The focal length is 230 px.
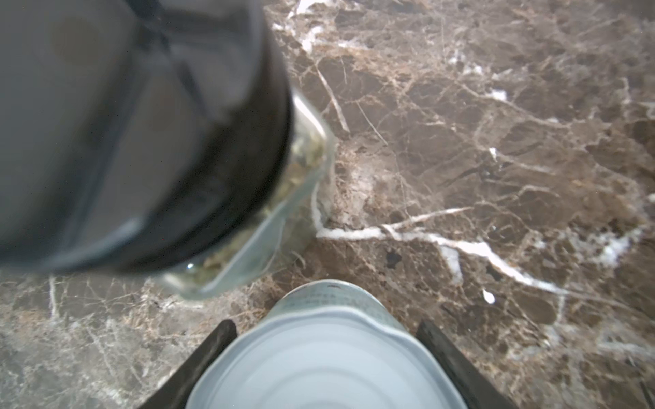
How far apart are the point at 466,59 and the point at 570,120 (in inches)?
2.60

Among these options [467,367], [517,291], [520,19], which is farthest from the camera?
[520,19]

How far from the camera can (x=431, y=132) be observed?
0.432 ft

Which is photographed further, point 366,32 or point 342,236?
point 366,32

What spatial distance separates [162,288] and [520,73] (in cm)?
23.3

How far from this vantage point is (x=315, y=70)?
142 mm

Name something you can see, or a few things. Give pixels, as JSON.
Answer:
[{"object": "black-lidded glass jar", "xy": [255, 227]}]

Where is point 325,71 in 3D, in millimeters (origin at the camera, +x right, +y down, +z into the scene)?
(1, -77, 141)

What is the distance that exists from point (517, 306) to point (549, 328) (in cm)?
1.7

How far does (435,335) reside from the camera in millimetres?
83

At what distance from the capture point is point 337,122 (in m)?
0.135

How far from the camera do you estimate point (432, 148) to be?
0.427 feet

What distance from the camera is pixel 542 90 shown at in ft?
0.438

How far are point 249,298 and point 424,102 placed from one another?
14.2cm

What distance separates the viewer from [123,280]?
0.407 feet

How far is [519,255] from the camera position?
0.389 ft

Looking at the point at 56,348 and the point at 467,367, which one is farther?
the point at 56,348

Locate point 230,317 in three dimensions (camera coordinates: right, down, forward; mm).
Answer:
(-48, 54, 118)
